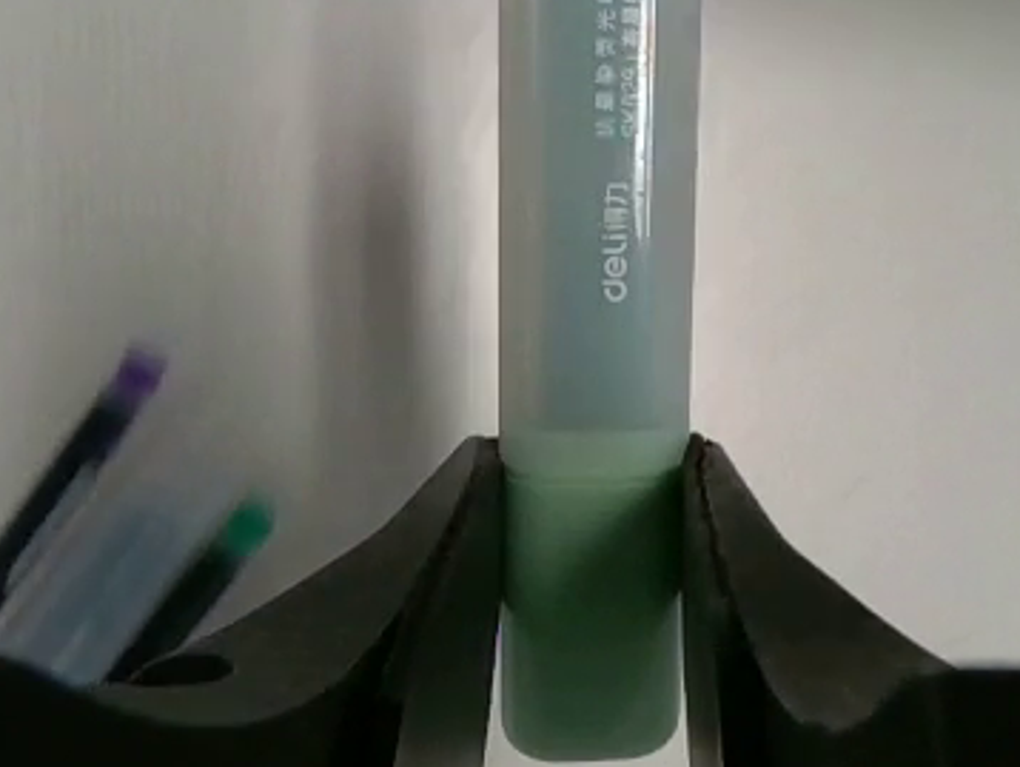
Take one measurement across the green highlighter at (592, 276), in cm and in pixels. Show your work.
Actual size ≈ 2.3 cm
Endpoints: (502, 275), (690, 278)
Apparent size = √((690 - 502)² + (278 - 275)²) = 188 px
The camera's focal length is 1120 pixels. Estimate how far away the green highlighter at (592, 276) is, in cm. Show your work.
Distance from the camera = focal length · actual size / apparent size = 1120 · 2.3 / 188 = 13.7 cm
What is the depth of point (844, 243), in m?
0.293
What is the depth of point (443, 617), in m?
0.092
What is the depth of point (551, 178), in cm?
13.1
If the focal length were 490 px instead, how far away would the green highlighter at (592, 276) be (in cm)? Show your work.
Distance from the camera = focal length · actual size / apparent size = 490 · 2.3 / 188 = 6.0 cm
